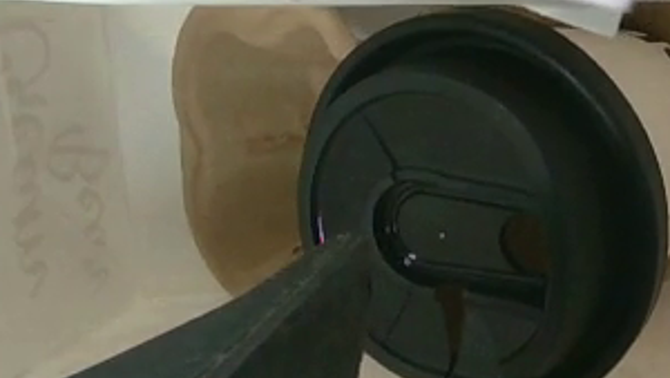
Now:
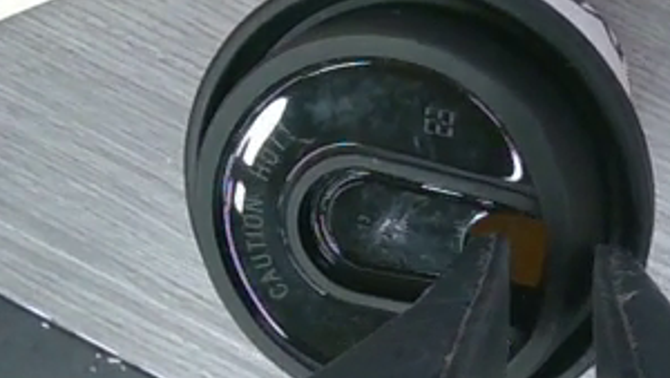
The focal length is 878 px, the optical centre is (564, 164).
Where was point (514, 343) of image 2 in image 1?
on the gripper
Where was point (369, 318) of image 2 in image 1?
moved
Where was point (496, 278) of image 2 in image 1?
on the gripper
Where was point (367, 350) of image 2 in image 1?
on the gripper
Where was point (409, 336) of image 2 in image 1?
on the gripper
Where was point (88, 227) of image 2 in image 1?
out of view
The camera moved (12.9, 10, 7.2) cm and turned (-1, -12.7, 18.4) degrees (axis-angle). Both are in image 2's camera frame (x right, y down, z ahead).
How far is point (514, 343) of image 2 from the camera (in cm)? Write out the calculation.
Same point in image 1: it moves with the camera, so can't triangulate
Estimated depth ≈ 14.7 cm
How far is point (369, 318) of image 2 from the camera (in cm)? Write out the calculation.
Same point in image 1: it moved, so can't triangulate
Estimated depth ≈ 15.3 cm
